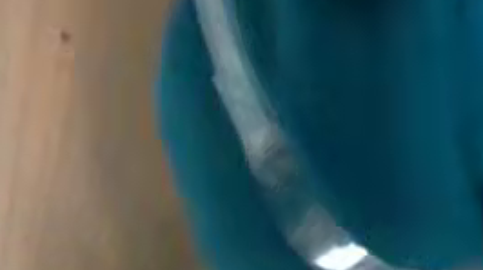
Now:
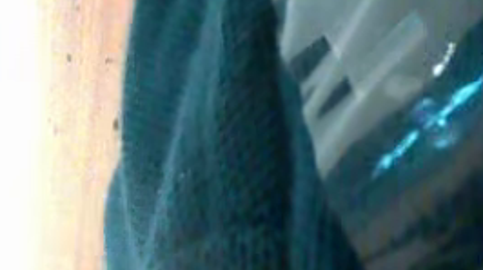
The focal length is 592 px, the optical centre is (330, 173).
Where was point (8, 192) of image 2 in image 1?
out of view
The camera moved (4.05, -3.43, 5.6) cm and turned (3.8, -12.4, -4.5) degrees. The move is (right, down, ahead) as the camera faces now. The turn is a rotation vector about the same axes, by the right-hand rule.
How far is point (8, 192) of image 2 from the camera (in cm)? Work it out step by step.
In image 1: out of view, so can't triangulate
Estimated depth ≈ 48.4 cm
